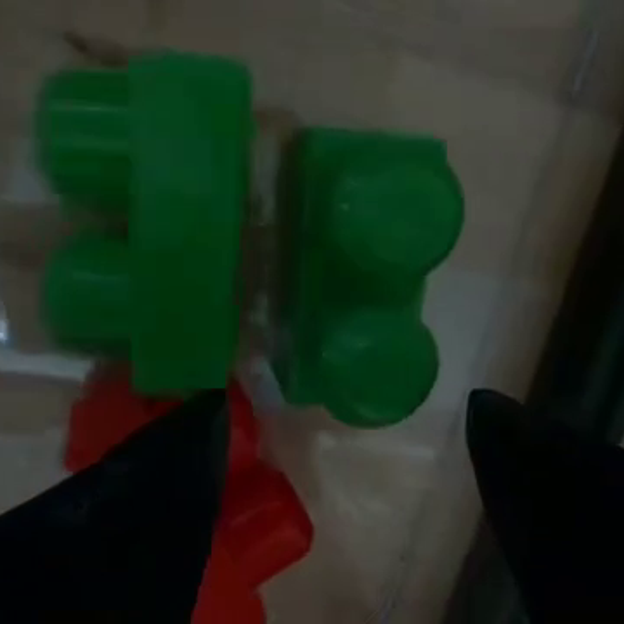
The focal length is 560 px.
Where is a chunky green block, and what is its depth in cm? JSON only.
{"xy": [373, 201], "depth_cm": 10.0}
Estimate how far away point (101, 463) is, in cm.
7.2
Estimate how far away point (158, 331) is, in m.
0.103
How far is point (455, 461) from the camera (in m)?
0.173
